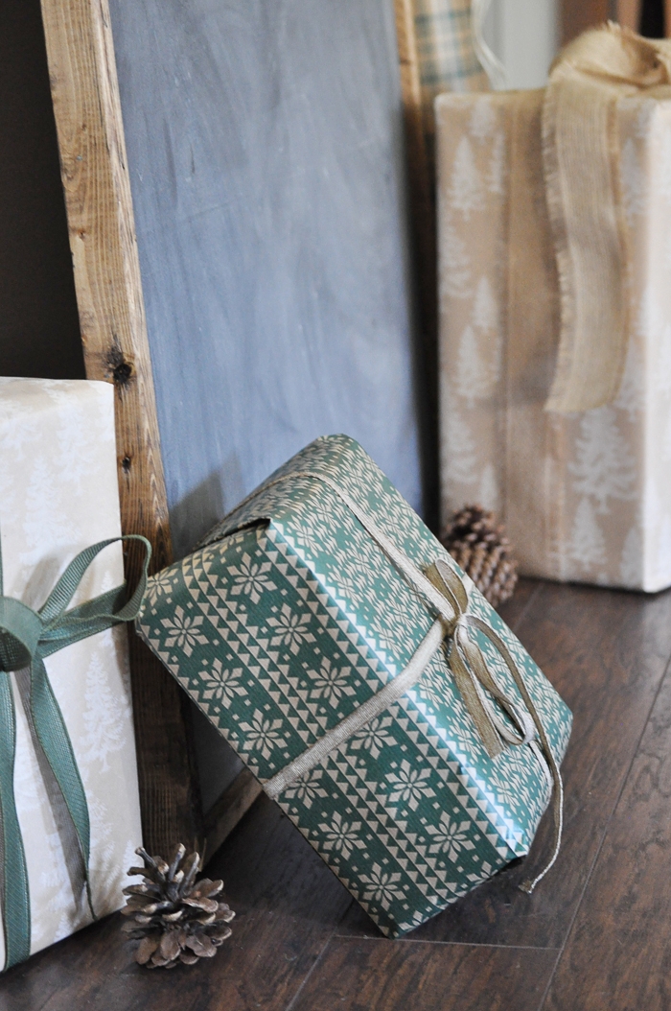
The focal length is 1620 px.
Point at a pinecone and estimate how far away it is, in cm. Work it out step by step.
Pixel: (174, 912)
Opposite edges: (160, 857), (189, 965)
Size in pixels = sqrt((189 - 160)^2 + (965 - 857)^2) = 112 px
Physical size ≈ 6.0 cm
Depth = focal length * physical size / size in pixels = 1620 * 6.0 / 112 = 86.8 cm
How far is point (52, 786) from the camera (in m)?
0.86
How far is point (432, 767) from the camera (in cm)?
83.6
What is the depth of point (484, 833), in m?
0.84
